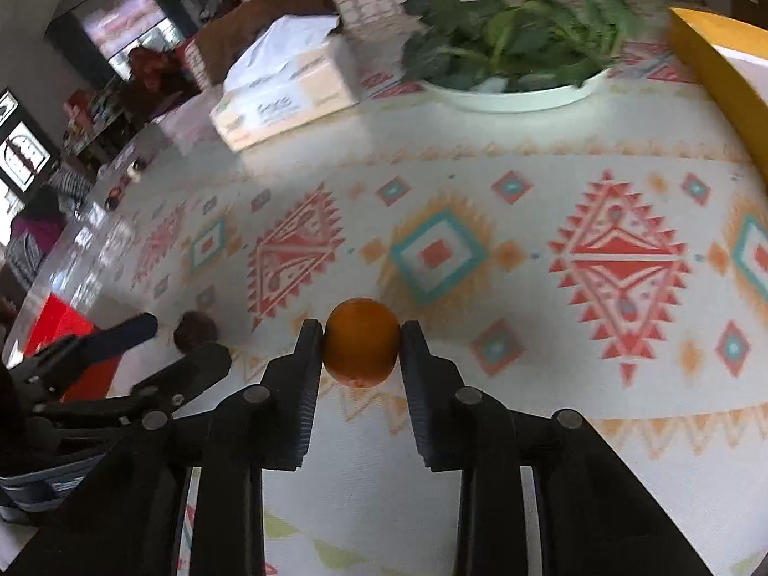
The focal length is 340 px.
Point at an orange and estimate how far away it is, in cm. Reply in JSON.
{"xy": [361, 350], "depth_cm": 10.4}
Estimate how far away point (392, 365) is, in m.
0.108
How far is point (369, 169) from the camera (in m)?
0.225
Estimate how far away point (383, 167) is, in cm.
22.1
